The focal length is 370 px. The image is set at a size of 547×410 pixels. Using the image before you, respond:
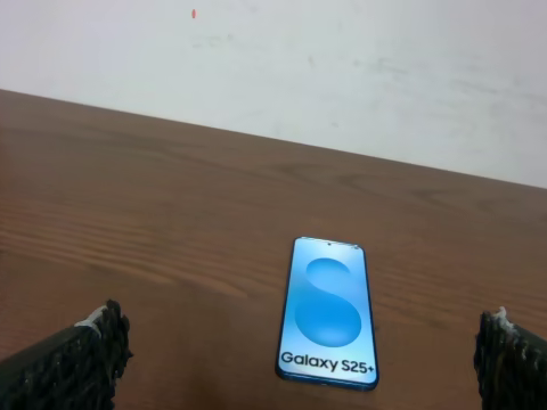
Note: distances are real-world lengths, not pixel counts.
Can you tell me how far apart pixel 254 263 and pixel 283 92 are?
316 millimetres

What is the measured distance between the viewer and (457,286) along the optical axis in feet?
1.19

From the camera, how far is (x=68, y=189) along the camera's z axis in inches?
16.88

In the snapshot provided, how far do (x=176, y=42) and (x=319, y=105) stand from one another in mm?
233

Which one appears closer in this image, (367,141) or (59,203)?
(59,203)

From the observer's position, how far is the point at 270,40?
53.8cm

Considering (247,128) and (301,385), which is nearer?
(301,385)

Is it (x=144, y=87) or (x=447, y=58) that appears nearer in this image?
(x=447, y=58)

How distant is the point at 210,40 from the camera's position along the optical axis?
0.55 meters

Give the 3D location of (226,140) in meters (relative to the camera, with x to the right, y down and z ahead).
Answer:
(-0.073, -0.101, 0.591)

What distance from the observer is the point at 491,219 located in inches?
19.00

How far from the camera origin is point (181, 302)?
1.019 ft

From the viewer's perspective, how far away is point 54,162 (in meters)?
0.47

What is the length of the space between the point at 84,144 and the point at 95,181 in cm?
10.3

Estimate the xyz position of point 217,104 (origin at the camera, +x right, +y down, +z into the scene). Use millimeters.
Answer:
(-88, -161, 599)

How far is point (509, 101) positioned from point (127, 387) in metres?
0.60

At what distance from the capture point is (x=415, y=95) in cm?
54.7
